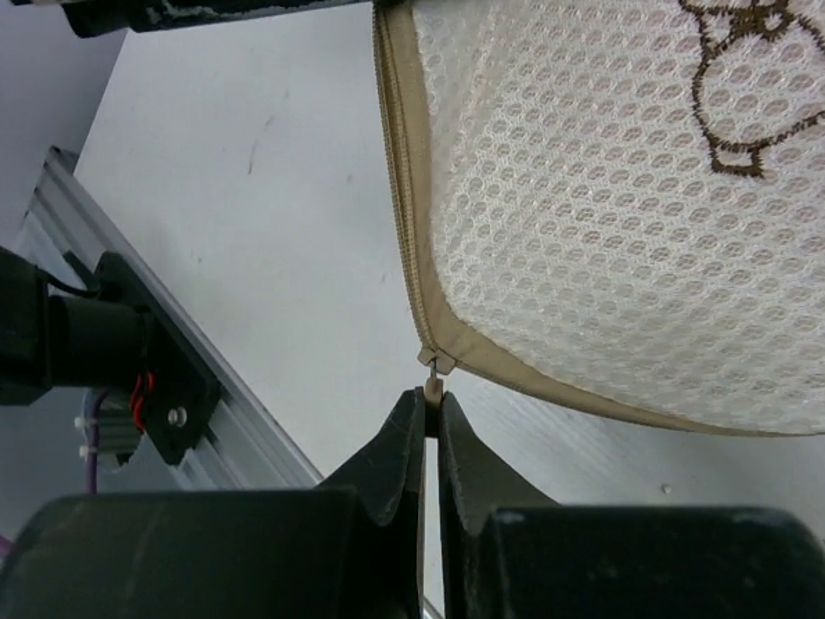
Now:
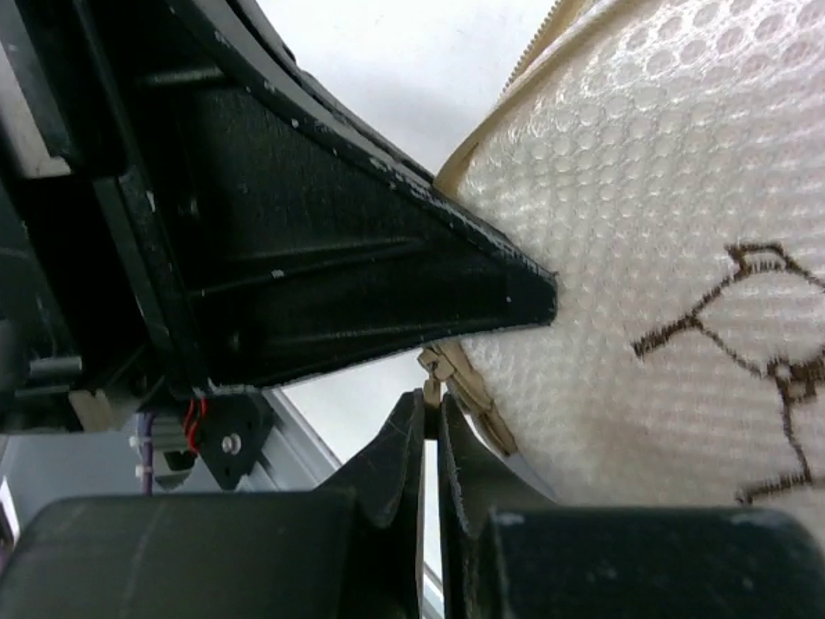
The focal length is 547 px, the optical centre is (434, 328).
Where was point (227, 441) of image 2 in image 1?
[173, 413]
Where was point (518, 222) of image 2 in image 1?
moved
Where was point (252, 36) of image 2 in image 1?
moved
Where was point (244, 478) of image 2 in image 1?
[189, 452]
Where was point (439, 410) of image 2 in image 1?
on the gripper
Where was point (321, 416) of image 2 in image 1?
[268, 387]
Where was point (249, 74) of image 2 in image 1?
moved
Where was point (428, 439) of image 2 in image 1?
on the gripper
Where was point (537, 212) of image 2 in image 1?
moved
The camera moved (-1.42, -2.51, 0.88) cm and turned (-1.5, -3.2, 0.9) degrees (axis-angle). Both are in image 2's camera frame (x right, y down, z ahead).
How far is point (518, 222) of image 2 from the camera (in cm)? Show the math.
In image 1: it moved, so can't triangulate
Depth ≈ 11.9 cm
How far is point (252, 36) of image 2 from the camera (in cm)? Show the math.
In image 1: it moved, so can't triangulate
Depth ≈ 10.7 cm
